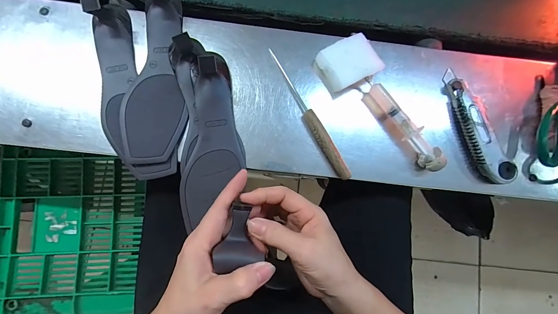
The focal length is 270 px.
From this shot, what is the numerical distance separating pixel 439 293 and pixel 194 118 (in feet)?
4.30

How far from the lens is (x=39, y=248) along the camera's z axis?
1.770 ft

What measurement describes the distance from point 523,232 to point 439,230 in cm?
41.2

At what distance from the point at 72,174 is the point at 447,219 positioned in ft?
3.03

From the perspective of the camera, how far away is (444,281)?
1175 millimetres

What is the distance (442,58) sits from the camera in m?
0.39

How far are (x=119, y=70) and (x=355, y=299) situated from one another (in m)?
0.38

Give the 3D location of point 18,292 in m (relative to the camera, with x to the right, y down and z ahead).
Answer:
(-0.502, 0.262, 0.526)

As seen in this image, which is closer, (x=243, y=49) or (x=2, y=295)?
(x=243, y=49)

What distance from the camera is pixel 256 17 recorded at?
40.1cm

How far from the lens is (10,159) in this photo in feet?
1.78

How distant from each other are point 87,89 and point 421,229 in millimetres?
1283

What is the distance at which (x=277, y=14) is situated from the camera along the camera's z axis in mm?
403

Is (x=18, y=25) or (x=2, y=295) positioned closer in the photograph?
(x=18, y=25)

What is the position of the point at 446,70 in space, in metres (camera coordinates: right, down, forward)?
(0.238, -0.123, 0.388)

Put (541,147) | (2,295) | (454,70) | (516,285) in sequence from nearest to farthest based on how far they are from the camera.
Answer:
1. (541,147)
2. (454,70)
3. (2,295)
4. (516,285)

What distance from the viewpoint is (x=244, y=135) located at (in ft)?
1.17

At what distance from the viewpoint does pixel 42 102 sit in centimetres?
34.7

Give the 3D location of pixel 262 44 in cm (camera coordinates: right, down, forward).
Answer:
(-2.2, -15.4, 37.5)

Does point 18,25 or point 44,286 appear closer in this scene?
point 18,25

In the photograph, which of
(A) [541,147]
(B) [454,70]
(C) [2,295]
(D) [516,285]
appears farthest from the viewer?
(D) [516,285]

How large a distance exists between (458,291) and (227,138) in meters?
1.31

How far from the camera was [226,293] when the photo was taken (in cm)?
22.0
